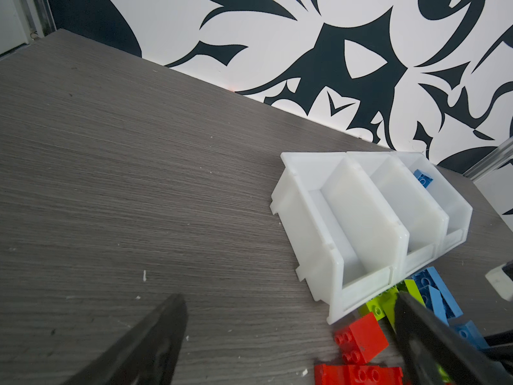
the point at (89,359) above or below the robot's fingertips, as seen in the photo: Below
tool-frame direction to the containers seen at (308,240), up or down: Down
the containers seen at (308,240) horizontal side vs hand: Right
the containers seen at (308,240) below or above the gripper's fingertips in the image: Above
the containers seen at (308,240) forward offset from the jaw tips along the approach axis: 0.134 m
